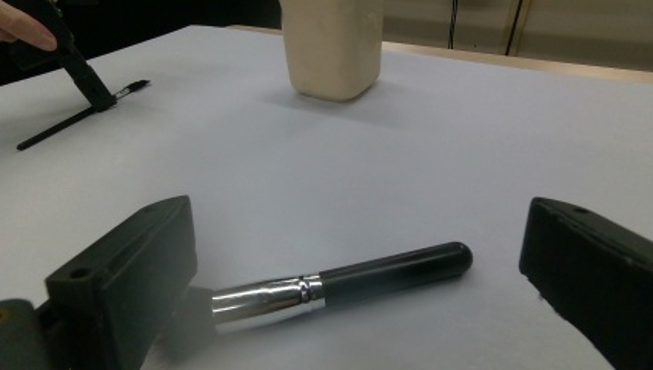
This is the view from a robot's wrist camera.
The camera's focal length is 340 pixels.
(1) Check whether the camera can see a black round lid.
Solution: No
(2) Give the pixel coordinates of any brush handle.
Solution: (370,278)
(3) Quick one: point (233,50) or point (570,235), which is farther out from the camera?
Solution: Point (233,50), I'd say.
